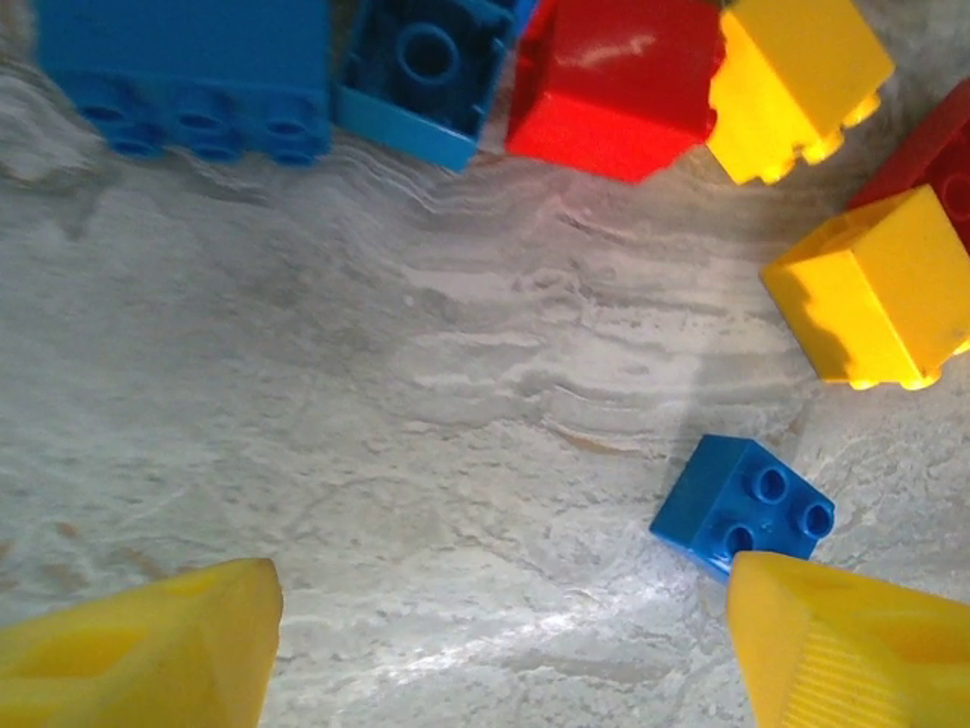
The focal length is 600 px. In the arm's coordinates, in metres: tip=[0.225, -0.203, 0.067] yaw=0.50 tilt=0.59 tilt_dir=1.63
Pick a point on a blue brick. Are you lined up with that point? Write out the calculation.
Blue brick: pixel (743, 504)
Spot straight below the gripper: (440, 526)
Error right in the picture: about 0.070 m
Error up in the picture: about 0.006 m
Picture right, in the arm's axes = (cos(yaw), sin(yaw)) = (cos(0.50), sin(0.50)) = (0.878, 0.479)
Picture up, in the arm's axes = (-sin(yaw), cos(yaw)) = (-0.479, 0.878)
Move = error right * picture right + error up * picture up = 0.070 * (0.878, 0.479) + 0.006 * (-0.479, 0.878) = (0.059, 0.039) m
New position = tip + move = (0.225, -0.203) + (0.059, 0.039) = (0.284, -0.164) m
Length of the move = sqrt(0.059^2 + 0.039^2) = 0.071 m
Lined up (within 0.02 m)? 0.071 >= 0.02, so no
